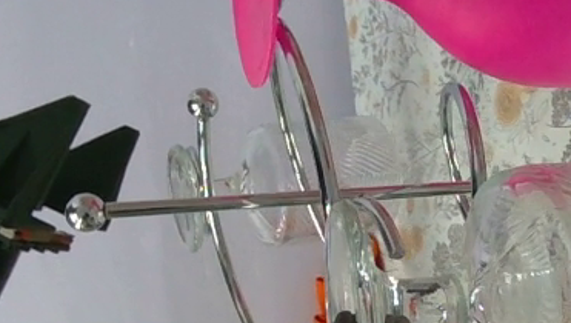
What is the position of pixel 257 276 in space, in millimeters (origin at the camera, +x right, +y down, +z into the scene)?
(-35, 152, 884)

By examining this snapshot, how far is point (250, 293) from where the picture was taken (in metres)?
0.880

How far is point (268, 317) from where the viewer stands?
2.890 feet

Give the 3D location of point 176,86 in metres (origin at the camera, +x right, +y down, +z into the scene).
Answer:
(-0.137, -0.093, 0.902)

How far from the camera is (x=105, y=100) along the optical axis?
88.3 centimetres

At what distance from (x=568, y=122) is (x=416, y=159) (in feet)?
0.880

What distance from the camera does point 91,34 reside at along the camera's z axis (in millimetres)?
892

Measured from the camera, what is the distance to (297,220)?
13.93 inches

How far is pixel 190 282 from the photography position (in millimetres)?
868

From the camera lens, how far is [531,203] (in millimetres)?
159

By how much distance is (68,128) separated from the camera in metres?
0.420

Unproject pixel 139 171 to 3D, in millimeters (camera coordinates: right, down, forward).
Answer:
(-181, 15, 879)

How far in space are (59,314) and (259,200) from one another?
2.130ft

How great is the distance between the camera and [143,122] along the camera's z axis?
88.9cm
